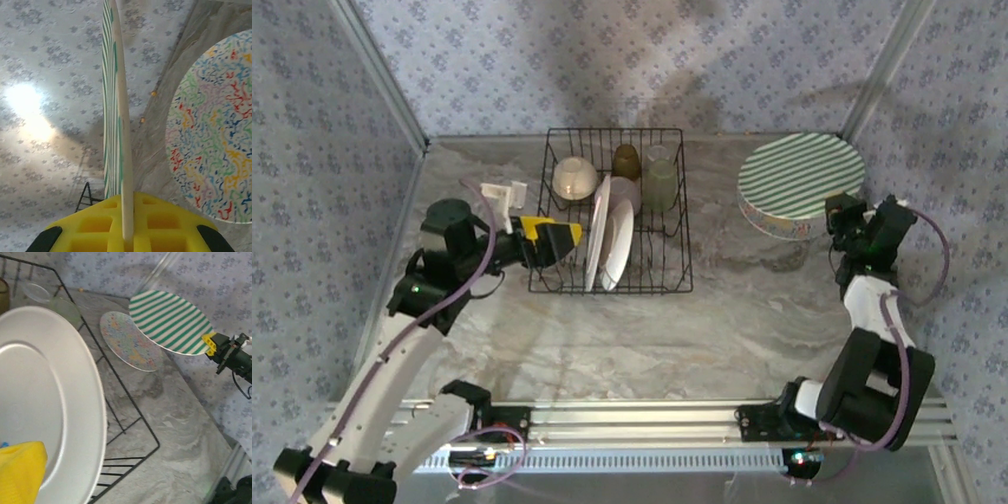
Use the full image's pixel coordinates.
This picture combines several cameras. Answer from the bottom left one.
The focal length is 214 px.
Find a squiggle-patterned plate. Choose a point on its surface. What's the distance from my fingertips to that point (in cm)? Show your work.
Where the fingertips would meet: pixel (152, 454), depth ~ 9.3 cm
Squiggle-patterned plate: pixel (127, 343), depth ~ 69.7 cm
Ahead = object depth - fingertip depth = 69.7 - 9.3 = 60.4 cm
Right of the fingertips ~ -7.1 cm
Down from the fingertips ~ -13.4 cm
Straight-line distance = sqrt(ahead**2 + right**2 + down**2) = sqrt(60.4**2 + (-7.1)**2 + (-13.4)**2) = 62.3 cm
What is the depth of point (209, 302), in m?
0.785
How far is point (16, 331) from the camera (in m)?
0.243
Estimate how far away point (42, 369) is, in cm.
22.1
